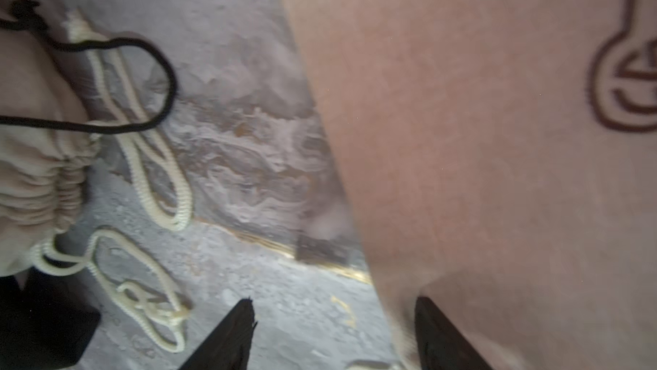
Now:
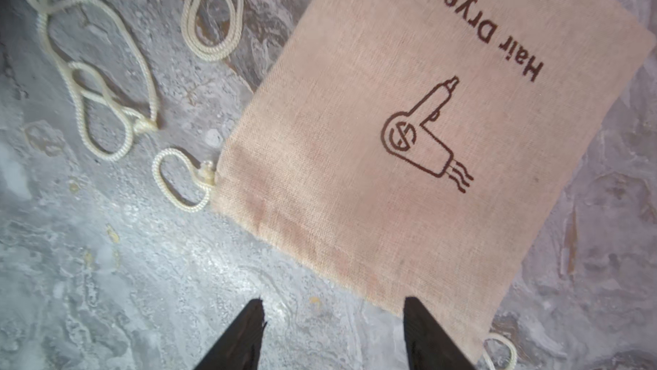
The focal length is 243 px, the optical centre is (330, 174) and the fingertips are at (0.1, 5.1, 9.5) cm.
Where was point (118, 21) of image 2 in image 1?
[118, 236]
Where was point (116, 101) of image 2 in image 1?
[154, 302]
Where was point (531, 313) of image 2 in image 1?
out of view
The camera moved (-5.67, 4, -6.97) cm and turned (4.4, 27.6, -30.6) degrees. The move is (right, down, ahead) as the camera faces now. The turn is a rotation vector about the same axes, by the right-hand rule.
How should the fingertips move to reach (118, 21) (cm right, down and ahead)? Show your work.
Same point in image 1: (118, 236)
Lens distortion: small
Corrected for the turn = (118, 236) rotated by (-4.4, -27.6, 30.6) degrees = (-310, 32)
Parallax in x = -310 - 118 = -428 px
Pixels from centre = -310 - 330 = -640 px
Depth = (focal length × move right - pixels from centre × move ahead) / parallax = (243 × (-5.67) - (-640) × (-6.97)) / (-428) = (-1377.81 - 4460.8) / (-428) = -5838.61 / (-428) = 13.6 cm
Right of the camera ≈ -11.9 cm
Down from the camera ≈ -8.0 cm
Offset = (right, down, depth) - fingertips = (-11.9, -8.0, 13.6) - (0.1, 5.1, 9.5) = (-12.0, -13.1, 4.1) cm
Between the fingers? no
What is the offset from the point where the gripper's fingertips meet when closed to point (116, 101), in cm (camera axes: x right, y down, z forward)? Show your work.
Same point in image 1: (154, 302)
Lens distortion: small
Corrected for the turn = (154, 302) rotated by (-4.4, -27.6, 30.6) degrees = (-306, 191)
Parallax in x = -306 - 116 = -422 px
Pixels from centre = -306 - 330 = -636 px
Depth = (focal length × move right - pixels from centre × move ahead) / parallax = (243 × (-5.67) - (-636) × (-6.97)) / (-422) = (-1377.81 - 4432.92) / (-422) = -5810.73 / (-422) = 13.8 cm
Right of the camera ≈ -12.1 cm
Down from the camera ≈ -3.8 cm
Offset = (right, down, depth) - fingertips = (-12.1, -3.8, 13.8) - (0.1, 5.1, 9.5) = (-12.2, -8.9, 4.3) cm
Between the fingers? no
